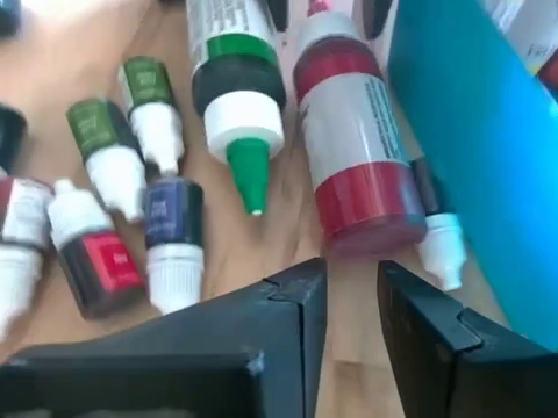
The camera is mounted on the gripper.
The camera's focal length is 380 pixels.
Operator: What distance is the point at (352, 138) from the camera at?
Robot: Approximately 4.5 inches.
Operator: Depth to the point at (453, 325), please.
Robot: The camera is 2.5 inches from the point at (453, 325).
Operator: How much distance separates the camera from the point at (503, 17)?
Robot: Approximately 4.6 inches.
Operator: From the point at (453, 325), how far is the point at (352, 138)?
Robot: That's roughly 2.6 inches.
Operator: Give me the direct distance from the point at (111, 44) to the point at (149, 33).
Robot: My estimate is 0.7 inches.
